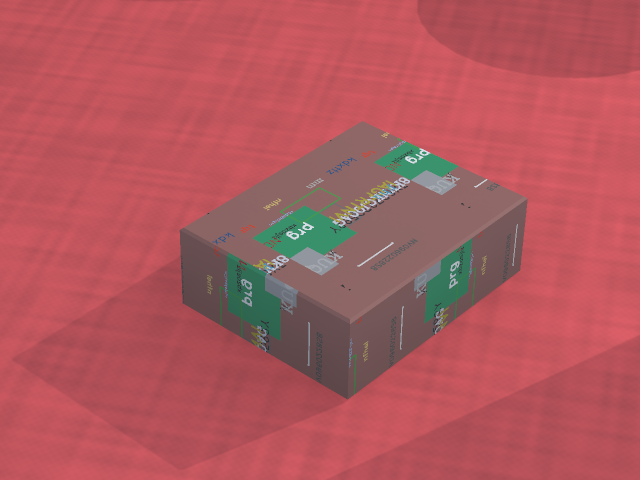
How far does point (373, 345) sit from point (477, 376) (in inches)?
1.28

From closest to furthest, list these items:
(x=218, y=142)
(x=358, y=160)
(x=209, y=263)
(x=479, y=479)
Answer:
(x=479, y=479) → (x=209, y=263) → (x=358, y=160) → (x=218, y=142)

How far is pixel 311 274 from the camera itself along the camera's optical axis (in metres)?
0.458

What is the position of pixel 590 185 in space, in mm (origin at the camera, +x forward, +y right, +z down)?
(546, 88, -18)

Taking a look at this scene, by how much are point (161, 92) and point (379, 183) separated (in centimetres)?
12.5

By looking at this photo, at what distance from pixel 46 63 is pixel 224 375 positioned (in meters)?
0.186

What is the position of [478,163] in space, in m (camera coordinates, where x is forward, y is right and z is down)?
(0.556, 0.052, -0.025)

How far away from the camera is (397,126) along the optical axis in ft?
1.883

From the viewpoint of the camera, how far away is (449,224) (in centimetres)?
47.9

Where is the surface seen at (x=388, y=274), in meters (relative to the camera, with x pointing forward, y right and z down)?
(0.459, 0.019, 0.009)

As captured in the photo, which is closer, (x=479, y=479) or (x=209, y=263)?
(x=479, y=479)

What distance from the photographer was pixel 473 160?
0.557 m

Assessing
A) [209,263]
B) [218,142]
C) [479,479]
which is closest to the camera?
[479,479]

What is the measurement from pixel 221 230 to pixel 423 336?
0.211 ft

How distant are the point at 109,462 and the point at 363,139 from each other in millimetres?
136

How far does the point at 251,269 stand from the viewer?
18.15 inches

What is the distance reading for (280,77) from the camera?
0.600m

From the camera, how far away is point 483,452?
442 millimetres

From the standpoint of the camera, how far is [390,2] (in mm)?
648

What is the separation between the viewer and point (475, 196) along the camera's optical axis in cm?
49.0

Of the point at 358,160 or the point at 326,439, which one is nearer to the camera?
the point at 326,439

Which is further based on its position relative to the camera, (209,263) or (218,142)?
(218,142)

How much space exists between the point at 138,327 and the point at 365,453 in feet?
0.269
